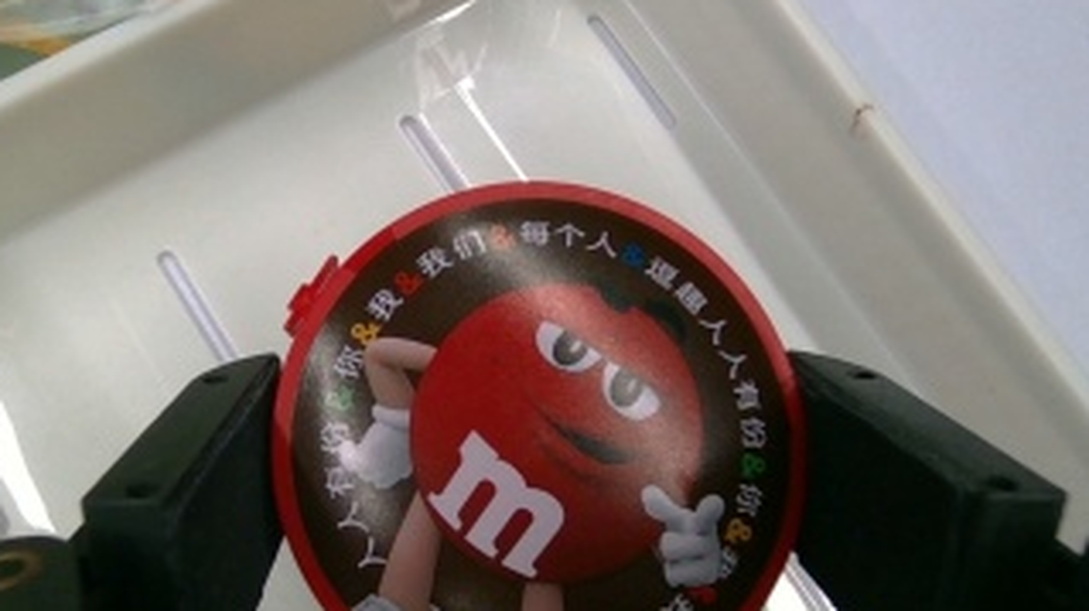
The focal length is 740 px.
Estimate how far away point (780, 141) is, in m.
0.17
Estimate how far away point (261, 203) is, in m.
0.17
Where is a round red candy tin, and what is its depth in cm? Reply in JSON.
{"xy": [537, 431], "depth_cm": 8.3}
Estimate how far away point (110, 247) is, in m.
0.16
